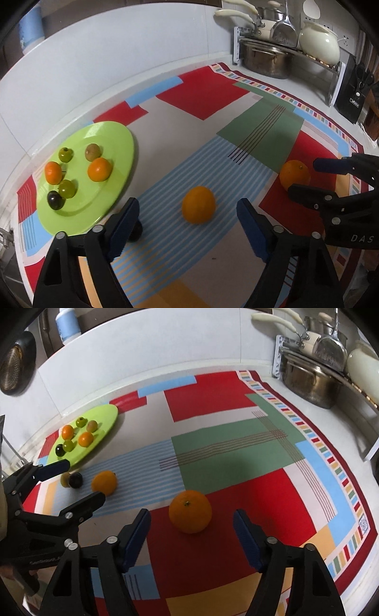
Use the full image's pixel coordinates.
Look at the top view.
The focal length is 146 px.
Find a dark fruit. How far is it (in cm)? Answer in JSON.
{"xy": [135, 233], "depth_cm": 12.1}
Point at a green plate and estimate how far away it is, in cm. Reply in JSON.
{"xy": [111, 142], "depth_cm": 21.1}
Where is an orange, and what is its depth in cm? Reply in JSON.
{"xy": [198, 205], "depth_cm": 12.2}
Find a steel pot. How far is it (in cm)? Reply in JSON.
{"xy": [268, 59], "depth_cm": 33.2}
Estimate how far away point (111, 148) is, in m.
0.206
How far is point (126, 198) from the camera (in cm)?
16.1
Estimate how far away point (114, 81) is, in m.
0.260
